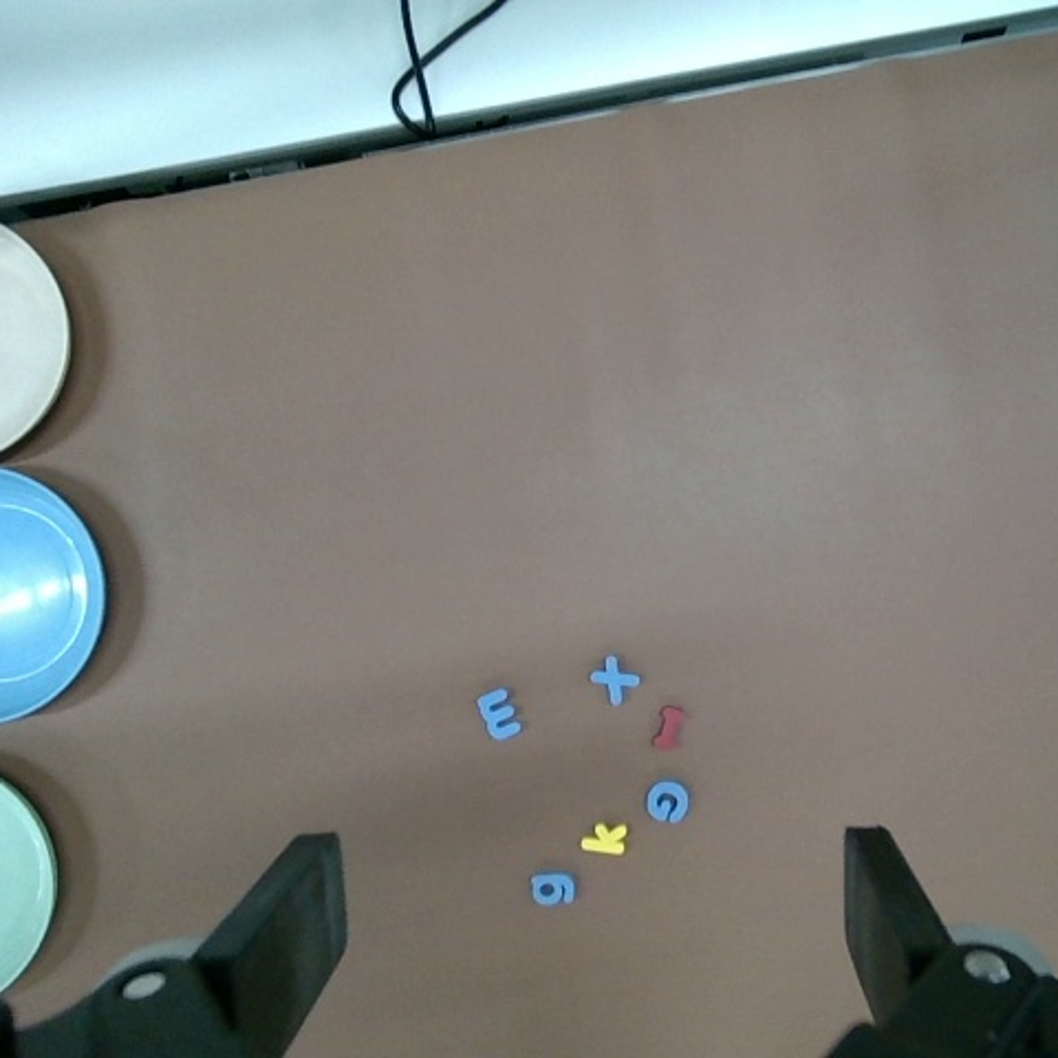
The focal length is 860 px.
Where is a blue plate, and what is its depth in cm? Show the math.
Pixel: (23, 574)
Opposite edges: (24, 474), (24, 715)
Apparent size = 715 − 474 = 241 px
Actual size ≈ 18.5 cm
Distance = focal length × actual size / apparent size = 860 × 18.5 / 241 = 66.0 cm
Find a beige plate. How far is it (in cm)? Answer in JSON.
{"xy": [3, 307], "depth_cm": 66.7}
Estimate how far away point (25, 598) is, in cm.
66.4
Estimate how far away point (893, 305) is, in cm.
66.5
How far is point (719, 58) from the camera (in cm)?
66.7
